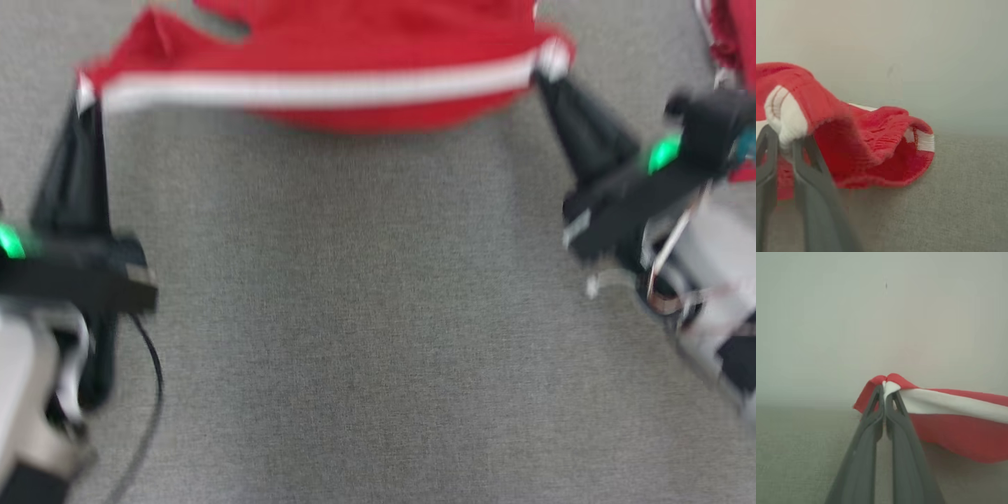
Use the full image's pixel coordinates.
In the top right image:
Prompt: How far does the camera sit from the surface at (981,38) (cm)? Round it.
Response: 40 centimeters

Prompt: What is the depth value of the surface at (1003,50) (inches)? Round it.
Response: 16 inches

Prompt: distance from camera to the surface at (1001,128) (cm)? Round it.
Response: 46 centimeters

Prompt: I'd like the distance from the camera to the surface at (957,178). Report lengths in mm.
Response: 254 millimeters

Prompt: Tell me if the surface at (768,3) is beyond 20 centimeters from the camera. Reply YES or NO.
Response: YES

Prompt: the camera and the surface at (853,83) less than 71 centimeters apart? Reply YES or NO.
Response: YES

